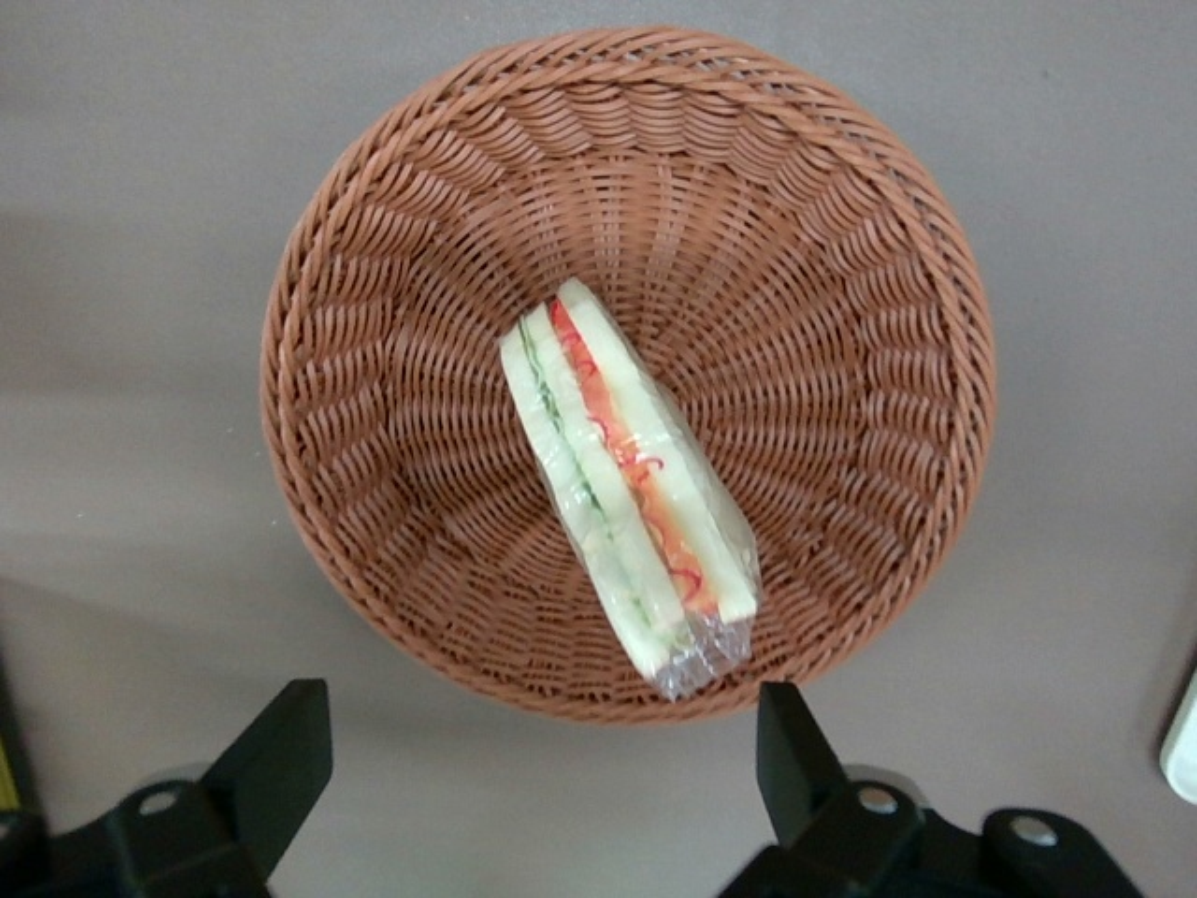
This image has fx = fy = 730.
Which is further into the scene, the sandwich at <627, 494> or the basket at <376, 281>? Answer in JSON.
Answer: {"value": "basket"}
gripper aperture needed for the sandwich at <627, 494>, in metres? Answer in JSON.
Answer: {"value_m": 0.056}
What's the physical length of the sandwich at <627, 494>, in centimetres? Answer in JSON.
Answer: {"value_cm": 15.6}
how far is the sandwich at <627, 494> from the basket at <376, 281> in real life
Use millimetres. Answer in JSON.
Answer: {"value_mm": 140}
